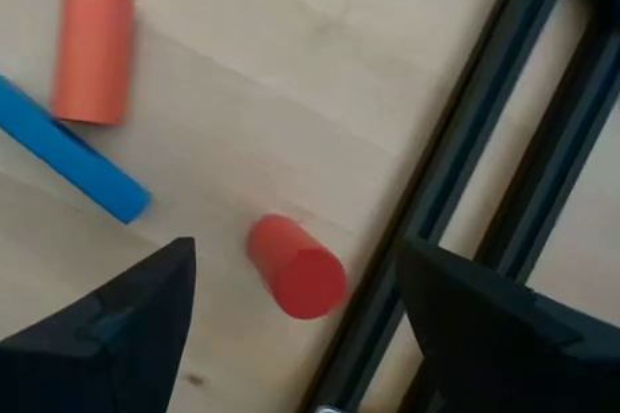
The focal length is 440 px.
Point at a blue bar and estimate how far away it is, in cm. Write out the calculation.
Pixel: (50, 144)
Endpoints: (40, 157), (63, 126)
Apparent size = √((63 - 40)² + (157 - 126)²) = 39 px
Actual size ≈ 1.6 cm
Distance from the camera = focal length · actual size / apparent size = 440 · 1.6 / 39 = 18.1 cm
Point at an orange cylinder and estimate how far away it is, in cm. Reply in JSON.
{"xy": [91, 48], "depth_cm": 18.3}
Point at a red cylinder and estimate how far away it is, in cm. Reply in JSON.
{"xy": [297, 267], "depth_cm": 16.9}
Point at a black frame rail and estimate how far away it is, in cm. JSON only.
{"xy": [541, 180], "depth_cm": 22.7}
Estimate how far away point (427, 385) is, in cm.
23.2
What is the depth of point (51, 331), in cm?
6.4
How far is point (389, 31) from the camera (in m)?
0.227
